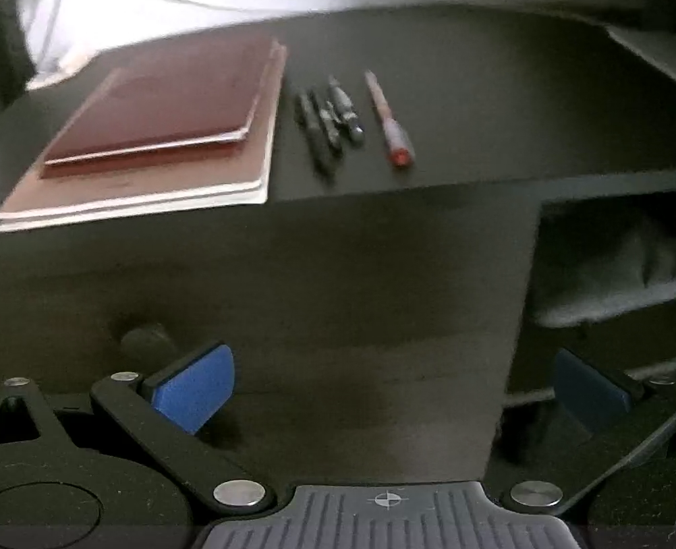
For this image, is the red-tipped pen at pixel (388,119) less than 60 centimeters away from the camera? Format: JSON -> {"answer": true}
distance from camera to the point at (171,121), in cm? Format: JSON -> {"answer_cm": 30.6}
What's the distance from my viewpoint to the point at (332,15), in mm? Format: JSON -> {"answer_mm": 605}
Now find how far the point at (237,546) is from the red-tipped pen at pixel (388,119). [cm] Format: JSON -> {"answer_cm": 31.5}
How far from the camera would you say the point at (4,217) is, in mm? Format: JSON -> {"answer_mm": 275}
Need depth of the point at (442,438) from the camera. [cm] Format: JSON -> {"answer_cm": 50.0}
